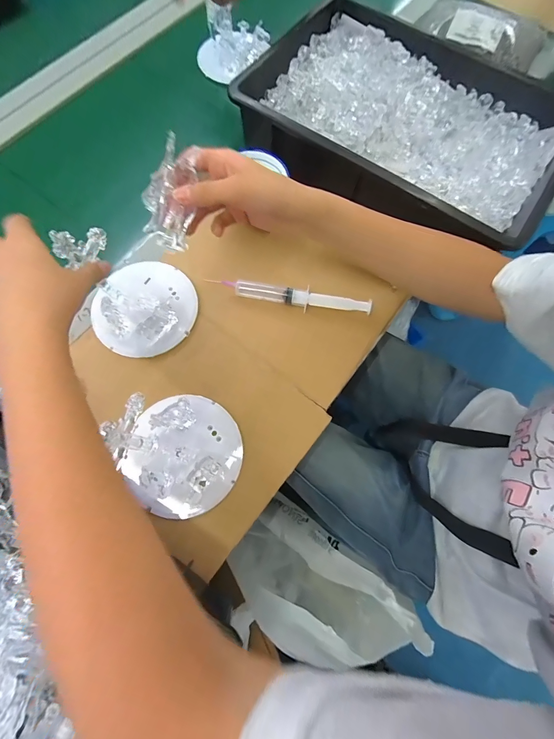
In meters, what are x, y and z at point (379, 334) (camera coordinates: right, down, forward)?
(0.132, -0.046, 0.415)

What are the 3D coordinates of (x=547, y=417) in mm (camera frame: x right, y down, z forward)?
(237, 42, 280)

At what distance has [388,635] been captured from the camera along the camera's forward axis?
1.584 feet

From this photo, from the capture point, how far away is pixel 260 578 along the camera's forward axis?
627 mm

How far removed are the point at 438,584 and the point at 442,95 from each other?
67.4 centimetres

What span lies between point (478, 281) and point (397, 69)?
15.29 inches

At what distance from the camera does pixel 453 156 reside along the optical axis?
0.464 m

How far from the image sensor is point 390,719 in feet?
0.398

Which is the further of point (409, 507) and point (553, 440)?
point (409, 507)

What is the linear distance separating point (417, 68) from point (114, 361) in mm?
588

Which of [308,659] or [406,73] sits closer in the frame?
[406,73]

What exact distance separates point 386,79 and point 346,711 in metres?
0.660

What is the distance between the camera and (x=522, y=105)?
1.441 ft

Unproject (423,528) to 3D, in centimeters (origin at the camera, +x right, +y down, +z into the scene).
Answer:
(19.3, 21.0, 42.3)

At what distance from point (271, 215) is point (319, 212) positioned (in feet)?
0.144

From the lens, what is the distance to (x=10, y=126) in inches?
20.80

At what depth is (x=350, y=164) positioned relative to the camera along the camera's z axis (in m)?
0.379

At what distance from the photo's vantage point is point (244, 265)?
0.414 metres

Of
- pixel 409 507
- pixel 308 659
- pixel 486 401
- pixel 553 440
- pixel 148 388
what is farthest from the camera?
pixel 308 659

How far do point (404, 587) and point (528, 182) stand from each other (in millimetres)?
566

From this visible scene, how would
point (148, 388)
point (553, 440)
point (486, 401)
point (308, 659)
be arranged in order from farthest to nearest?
1. point (308, 659)
2. point (486, 401)
3. point (148, 388)
4. point (553, 440)

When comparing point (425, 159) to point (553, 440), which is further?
point (425, 159)

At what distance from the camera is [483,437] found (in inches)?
17.16
